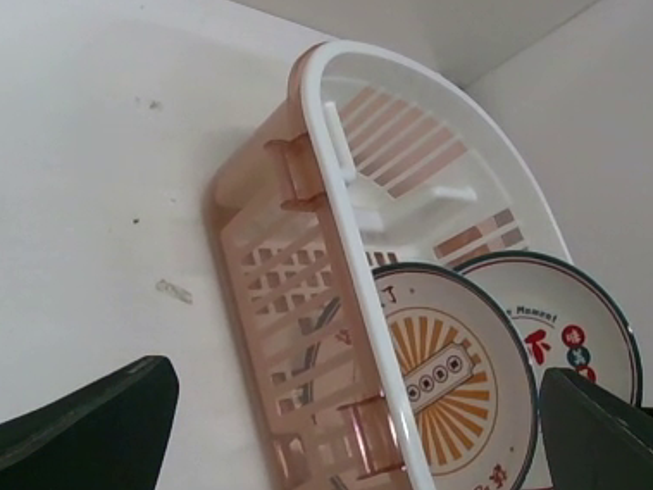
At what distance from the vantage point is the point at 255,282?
20.39 inches

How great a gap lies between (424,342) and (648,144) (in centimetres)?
57.2

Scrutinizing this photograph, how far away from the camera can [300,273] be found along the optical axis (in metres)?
0.468

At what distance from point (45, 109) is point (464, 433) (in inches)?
15.00

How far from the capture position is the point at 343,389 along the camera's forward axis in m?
0.429

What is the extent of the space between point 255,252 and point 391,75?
19.3 centimetres

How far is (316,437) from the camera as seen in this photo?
46.1 cm

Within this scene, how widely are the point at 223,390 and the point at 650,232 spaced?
638 mm

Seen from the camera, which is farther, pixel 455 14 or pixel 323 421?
pixel 455 14

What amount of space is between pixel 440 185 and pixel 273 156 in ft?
0.838

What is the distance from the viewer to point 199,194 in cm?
58.3

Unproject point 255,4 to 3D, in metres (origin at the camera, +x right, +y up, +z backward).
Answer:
(-0.073, 0.253, -0.744)

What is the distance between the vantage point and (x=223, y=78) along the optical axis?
0.667 metres

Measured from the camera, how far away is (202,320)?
1.741 ft

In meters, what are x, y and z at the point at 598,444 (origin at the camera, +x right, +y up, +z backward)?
(0.044, -0.032, -0.104)

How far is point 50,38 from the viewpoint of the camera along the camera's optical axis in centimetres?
54.7

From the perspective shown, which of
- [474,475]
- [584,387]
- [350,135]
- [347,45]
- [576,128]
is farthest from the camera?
[576,128]

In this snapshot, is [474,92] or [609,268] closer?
[609,268]

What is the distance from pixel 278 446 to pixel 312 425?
2.21 inches

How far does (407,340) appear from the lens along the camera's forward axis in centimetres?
48.5

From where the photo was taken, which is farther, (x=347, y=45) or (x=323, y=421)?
(x=347, y=45)

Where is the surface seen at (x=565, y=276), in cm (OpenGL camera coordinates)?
(18.7, -2.5, -51.5)

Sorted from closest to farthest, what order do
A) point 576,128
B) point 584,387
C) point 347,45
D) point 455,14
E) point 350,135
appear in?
point 584,387, point 347,45, point 350,135, point 455,14, point 576,128
